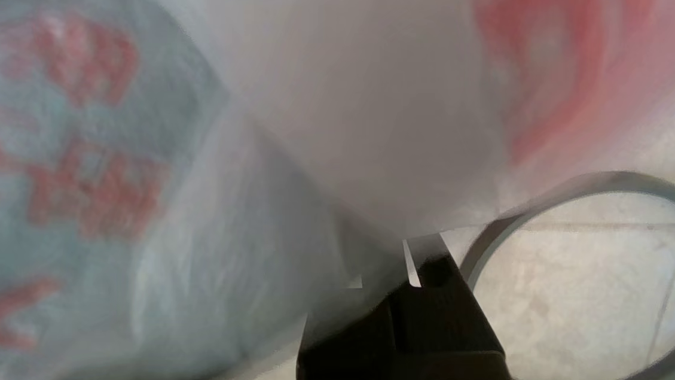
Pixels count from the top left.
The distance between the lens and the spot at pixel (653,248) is 33.2 cm.
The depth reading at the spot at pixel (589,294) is 35.0 cm.
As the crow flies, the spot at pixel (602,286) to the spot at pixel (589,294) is 1.4 cm.
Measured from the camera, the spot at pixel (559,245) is 33.5 cm away.
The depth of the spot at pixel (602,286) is 34.6 cm.
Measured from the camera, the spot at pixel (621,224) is 32.5 cm away.
